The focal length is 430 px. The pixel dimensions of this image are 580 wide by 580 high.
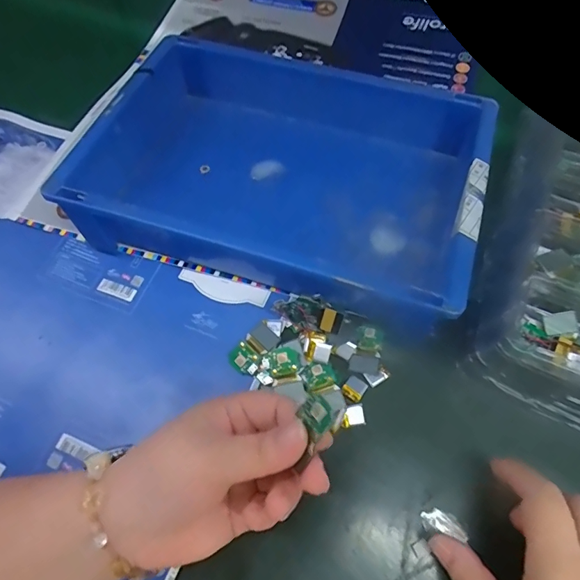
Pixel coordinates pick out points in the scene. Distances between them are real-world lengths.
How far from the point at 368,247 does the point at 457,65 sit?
28.5cm

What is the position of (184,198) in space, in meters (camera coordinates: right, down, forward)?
(-0.088, -0.076, 0.356)

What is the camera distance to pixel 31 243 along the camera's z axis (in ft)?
1.210

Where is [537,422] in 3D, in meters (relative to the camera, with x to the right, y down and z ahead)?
(0.172, 0.092, 0.298)

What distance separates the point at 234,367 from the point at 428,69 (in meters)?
0.397

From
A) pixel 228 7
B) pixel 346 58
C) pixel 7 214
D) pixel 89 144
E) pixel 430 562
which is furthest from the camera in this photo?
pixel 228 7

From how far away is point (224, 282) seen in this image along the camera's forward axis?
0.344 meters

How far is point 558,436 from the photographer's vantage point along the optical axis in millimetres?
297

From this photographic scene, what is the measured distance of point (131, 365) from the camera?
12.57 inches

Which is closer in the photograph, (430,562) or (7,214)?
(430,562)

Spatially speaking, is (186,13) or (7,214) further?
(186,13)

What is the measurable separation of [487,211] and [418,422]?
0.182 m

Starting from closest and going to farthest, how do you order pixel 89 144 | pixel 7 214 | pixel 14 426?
pixel 14 426 → pixel 89 144 → pixel 7 214

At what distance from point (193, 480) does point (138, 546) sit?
4.3cm

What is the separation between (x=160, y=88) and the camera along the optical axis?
398 millimetres

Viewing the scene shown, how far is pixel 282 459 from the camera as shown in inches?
8.33

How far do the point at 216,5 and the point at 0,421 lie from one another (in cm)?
52.5

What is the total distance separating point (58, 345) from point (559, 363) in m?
0.352

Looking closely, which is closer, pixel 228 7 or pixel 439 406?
pixel 439 406

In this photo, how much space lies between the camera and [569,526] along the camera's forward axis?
0.221 meters

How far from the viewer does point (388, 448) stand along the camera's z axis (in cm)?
30.6

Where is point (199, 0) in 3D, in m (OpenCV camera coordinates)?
(-0.115, -0.371, 0.548)

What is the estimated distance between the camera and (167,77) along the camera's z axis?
0.400 meters
